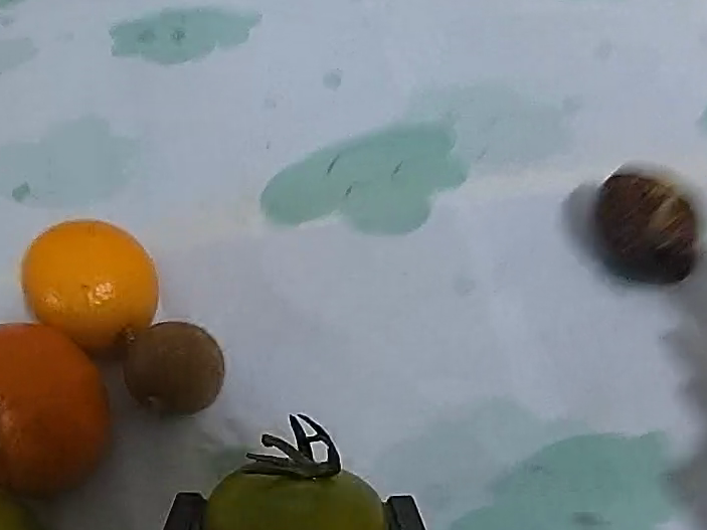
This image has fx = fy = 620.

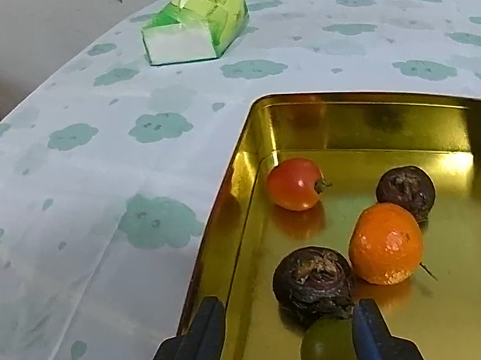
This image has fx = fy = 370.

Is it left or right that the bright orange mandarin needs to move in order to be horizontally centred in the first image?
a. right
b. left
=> a. right
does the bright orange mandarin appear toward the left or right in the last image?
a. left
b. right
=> b. right
